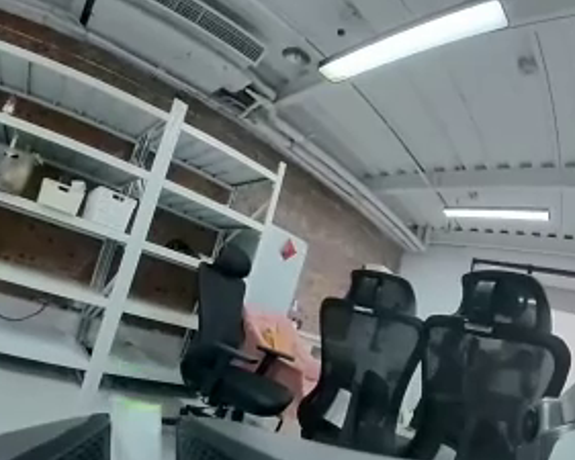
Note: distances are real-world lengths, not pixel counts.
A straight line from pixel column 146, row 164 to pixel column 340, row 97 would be 1.94 m long.
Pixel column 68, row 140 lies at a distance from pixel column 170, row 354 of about 2.03 m.
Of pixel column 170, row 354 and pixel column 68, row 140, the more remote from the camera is pixel column 170, row 354.
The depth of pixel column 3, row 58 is 1.20 m.
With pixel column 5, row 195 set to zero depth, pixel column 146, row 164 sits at 1.17 m.
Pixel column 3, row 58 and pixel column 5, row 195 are 0.91 m apart.
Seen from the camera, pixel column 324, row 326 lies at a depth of 1.53 m.
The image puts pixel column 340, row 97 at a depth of 3.09 m.
